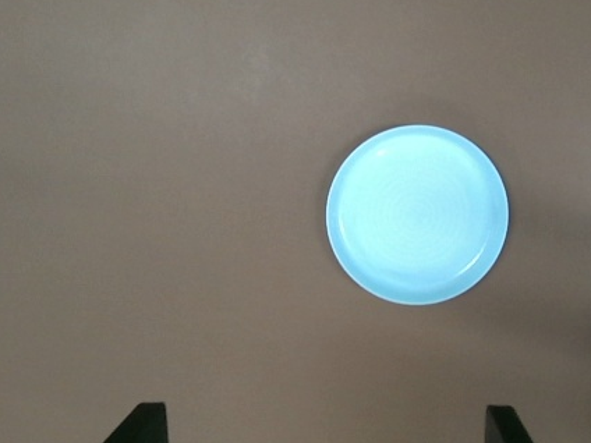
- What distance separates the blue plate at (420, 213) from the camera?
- 21.9 in
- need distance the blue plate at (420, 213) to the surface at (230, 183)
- 8.1 in
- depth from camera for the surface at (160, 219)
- 24.4 in
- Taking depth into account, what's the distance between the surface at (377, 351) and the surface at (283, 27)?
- 14.2 in
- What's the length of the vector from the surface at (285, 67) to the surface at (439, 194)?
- 8.2 in
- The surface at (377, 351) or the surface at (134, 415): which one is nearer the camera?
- The surface at (134, 415)
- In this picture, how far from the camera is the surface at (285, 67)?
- 22.3 in
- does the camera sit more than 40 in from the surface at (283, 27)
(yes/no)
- No
